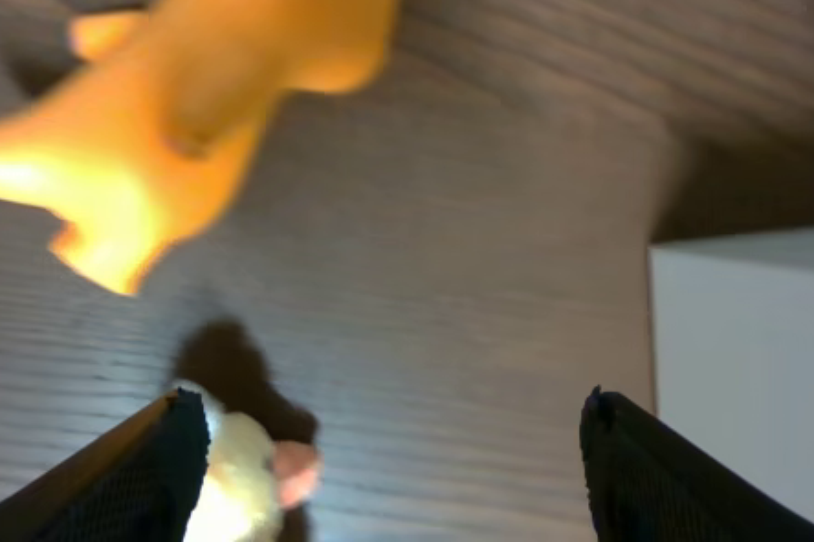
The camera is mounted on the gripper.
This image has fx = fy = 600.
Question: Robot, how far are your fingertips from the orange toy @ (266, 21)?
Answer: Around 0.119 meters to the orange toy @ (266, 21).

